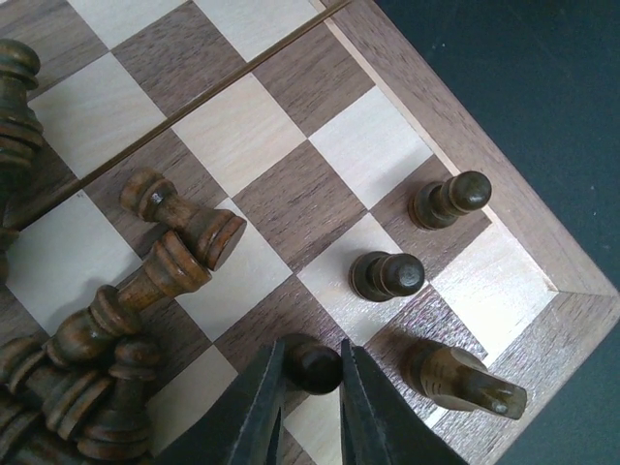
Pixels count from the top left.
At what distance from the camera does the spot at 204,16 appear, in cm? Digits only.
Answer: 11.9
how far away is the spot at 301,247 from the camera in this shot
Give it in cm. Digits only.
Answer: 11.5
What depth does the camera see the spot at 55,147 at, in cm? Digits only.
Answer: 10.7
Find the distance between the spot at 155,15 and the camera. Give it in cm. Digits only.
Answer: 11.7
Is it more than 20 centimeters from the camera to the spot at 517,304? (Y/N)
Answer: N.
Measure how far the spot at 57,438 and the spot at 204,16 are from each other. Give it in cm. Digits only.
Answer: 12.4
